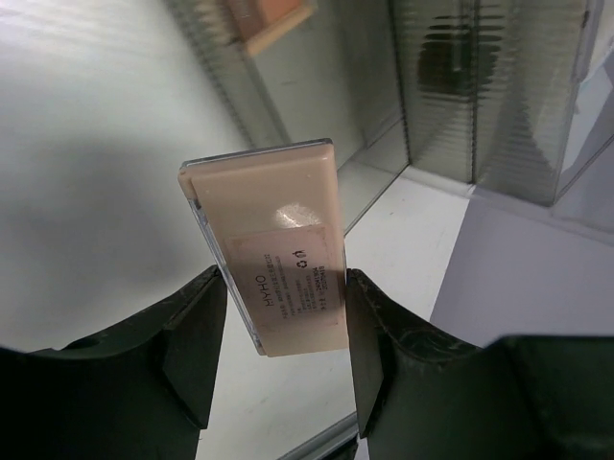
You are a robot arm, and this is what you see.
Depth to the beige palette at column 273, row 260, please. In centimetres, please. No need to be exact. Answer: About 13 centimetres
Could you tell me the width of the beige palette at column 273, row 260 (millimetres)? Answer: About 45 millimetres
